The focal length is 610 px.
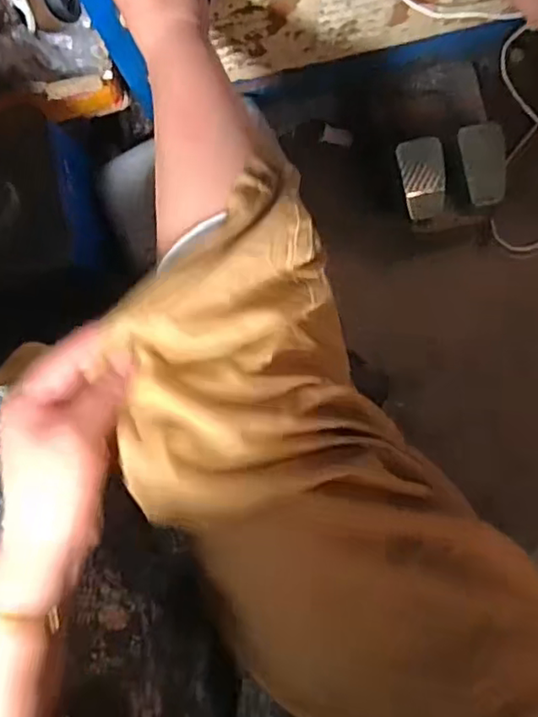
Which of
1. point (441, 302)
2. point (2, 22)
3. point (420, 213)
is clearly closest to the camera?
point (2, 22)

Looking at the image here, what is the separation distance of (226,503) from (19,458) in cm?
11.5

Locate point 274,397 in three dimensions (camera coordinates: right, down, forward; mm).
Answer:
(2, 20, 360)

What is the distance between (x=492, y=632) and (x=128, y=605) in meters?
0.214

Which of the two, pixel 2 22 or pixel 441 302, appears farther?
pixel 441 302

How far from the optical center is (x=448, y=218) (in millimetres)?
1095

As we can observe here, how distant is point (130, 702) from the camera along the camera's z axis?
40.0cm

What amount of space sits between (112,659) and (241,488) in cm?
15.0

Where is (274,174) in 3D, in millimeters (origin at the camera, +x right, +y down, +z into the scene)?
(4, -138, 444)

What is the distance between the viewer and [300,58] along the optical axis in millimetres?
850

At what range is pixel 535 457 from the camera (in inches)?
50.96

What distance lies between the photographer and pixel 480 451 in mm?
1342

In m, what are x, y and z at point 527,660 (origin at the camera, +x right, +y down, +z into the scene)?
(0.129, 0.150, 0.358)

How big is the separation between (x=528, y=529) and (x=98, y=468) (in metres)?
1.173

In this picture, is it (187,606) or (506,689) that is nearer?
(506,689)

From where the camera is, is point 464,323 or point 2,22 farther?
point 464,323

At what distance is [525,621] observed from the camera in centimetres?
37.1

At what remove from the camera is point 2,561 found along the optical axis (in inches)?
12.83

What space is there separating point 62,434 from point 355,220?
41.48 inches

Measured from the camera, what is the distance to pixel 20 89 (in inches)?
32.23

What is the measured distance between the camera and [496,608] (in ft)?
1.207

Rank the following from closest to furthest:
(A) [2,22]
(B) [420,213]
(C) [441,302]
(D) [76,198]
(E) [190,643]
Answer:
(E) [190,643] < (A) [2,22] < (D) [76,198] < (B) [420,213] < (C) [441,302]

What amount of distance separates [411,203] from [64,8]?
2.128 feet
